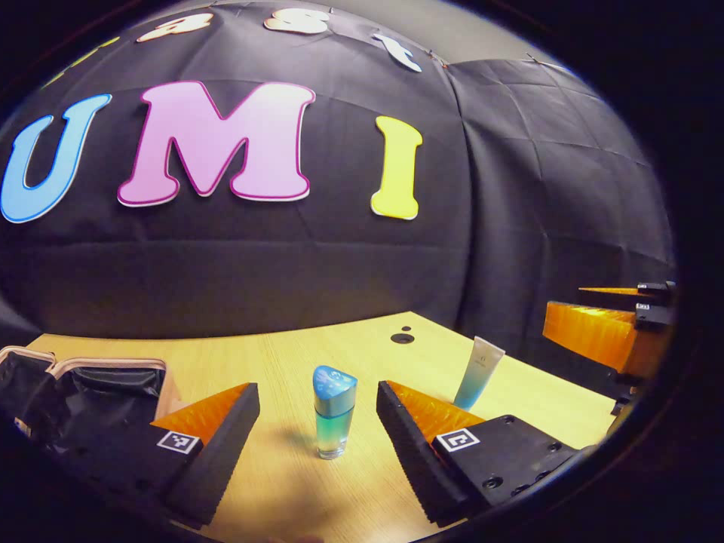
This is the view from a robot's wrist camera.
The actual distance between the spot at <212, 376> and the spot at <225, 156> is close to 43 centimeters.
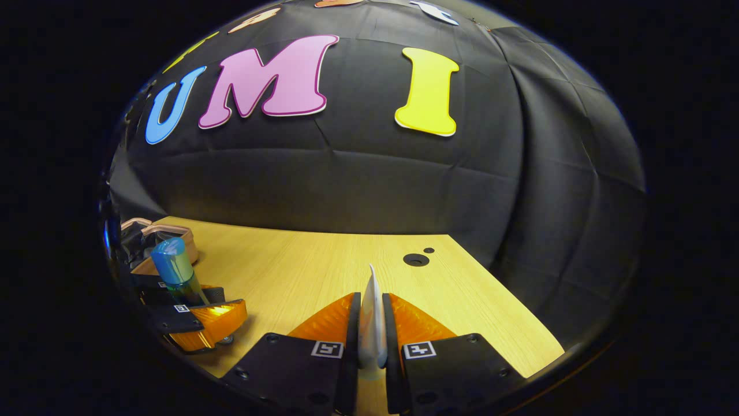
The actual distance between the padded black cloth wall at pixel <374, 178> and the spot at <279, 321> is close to 38 centimeters.
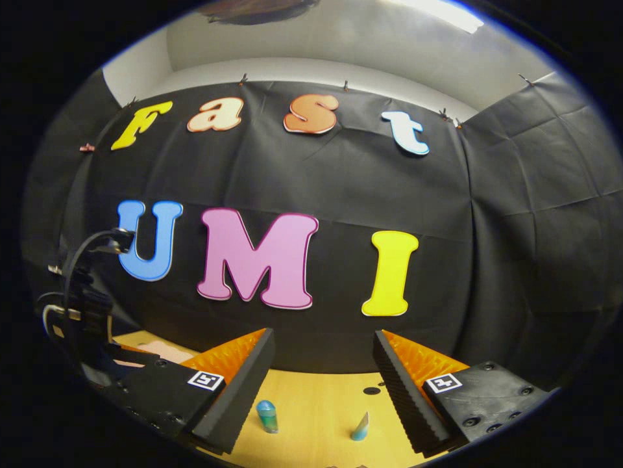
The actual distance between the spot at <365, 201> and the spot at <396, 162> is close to 23 centimeters.
